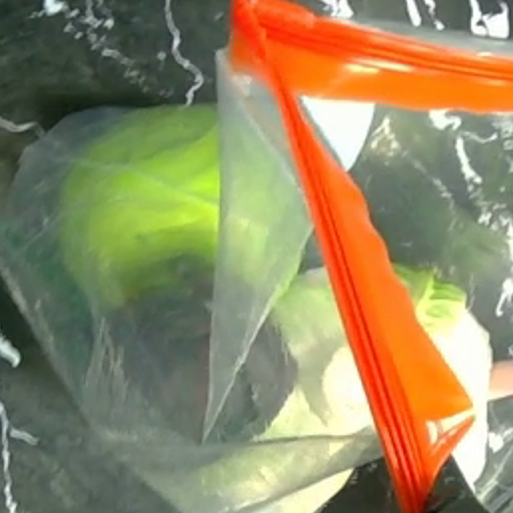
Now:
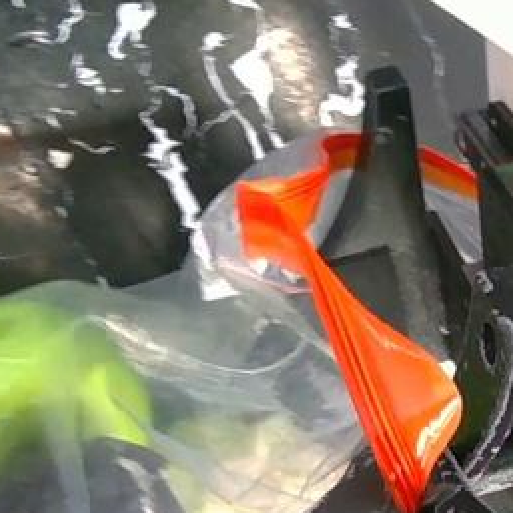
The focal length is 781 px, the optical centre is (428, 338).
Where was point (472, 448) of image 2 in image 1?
moved
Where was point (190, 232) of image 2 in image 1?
hidden
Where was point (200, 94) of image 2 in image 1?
out of view
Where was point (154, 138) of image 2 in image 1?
out of view
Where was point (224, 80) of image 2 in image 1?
out of view
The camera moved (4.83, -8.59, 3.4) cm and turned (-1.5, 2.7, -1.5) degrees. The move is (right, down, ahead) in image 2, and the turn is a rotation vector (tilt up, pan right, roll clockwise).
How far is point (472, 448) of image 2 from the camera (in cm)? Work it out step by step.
Match in image 1: it moved, so can't triangulate
Depth by eye ≈ 14.3 cm
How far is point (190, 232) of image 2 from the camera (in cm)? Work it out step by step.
Match in image 1: hidden, so can't triangulate
Depth by eye ≈ 30.5 cm
